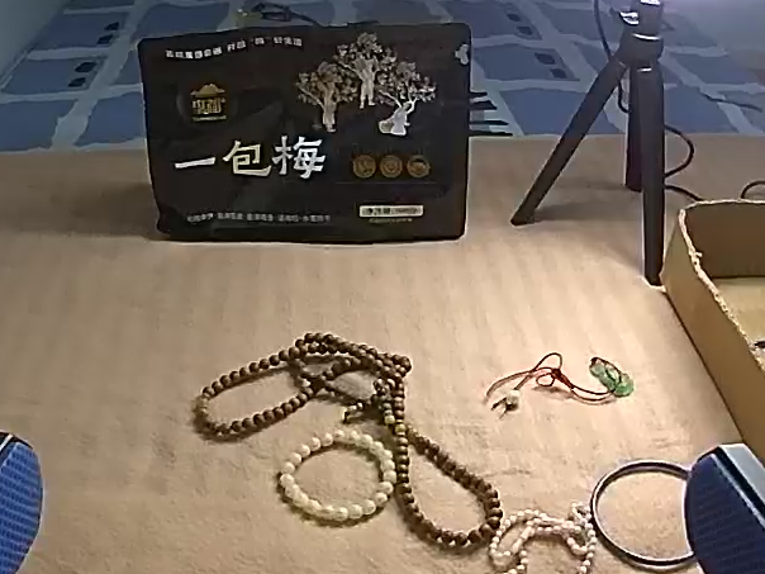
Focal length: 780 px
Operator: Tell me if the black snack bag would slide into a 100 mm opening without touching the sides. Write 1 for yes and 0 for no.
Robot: 0
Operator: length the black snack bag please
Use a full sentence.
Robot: The span of the black snack bag along its longest direction is 233 mm.
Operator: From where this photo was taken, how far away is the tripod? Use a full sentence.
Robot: In camera coordinates, the tripod has a depth of 527 mm.
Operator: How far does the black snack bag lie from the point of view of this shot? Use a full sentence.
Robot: Looking through the camera, the black snack bag is about 565 mm away.
